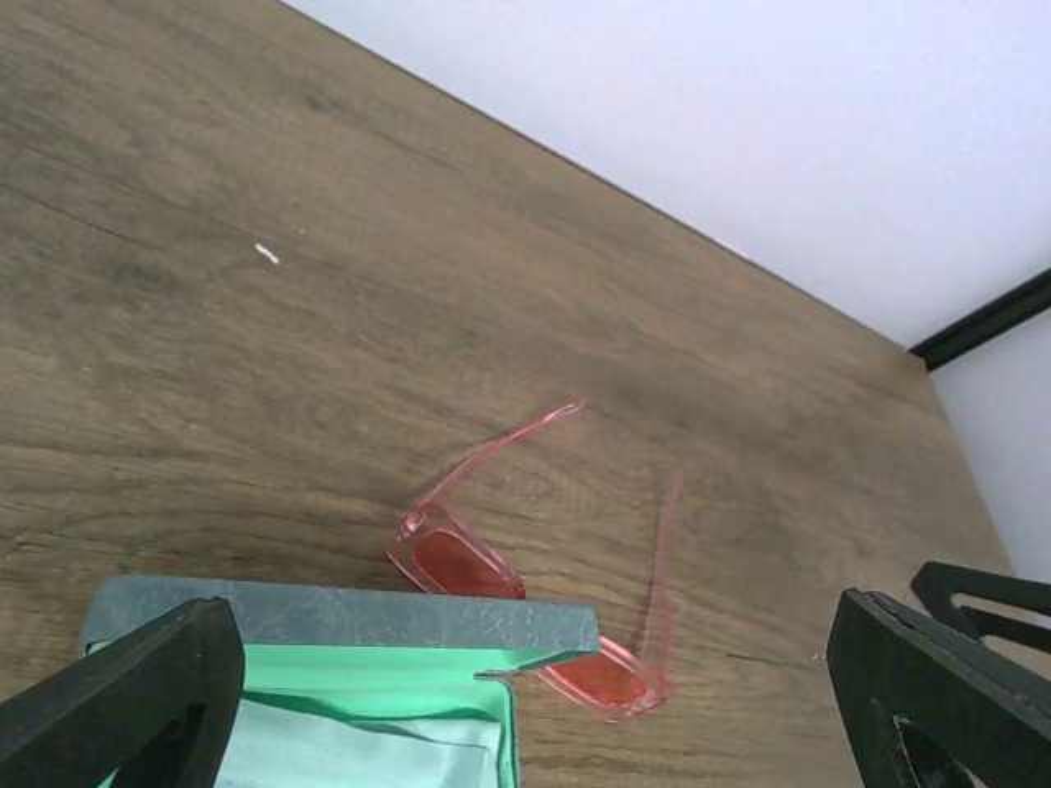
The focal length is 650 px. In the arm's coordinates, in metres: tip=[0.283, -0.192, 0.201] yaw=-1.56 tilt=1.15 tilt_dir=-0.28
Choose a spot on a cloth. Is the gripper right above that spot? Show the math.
Cloth: pixel (279, 747)
Spot straight below the gripper: (256, 765)
Offset right in the picture: about 0.006 m
Offset up in the picture: about 0.006 m
Picture right, in the arm's axes = (cos(yaw), sin(yaw)) = (cos(-1.56), sin(-1.56)) = (0.011, -1.000)
Picture up, in the arm's axes = (-sin(yaw), cos(yaw)) = (1.000, 0.011)
Move = offset right * picture right + offset up * picture up = 0.006 * (0.011, -1.000) + 0.006 * (1.000, 0.011) = (0.006, -0.006) m
New position = tip + move = (0.283, -0.192) + (0.006, -0.006) = (0.289, -0.198) m
Length of the move = sqrt(0.006^2 + (-0.006)^2) = 0.008 m
Lined up (within 0.02 m)? 0.008 < 0.02, so yes
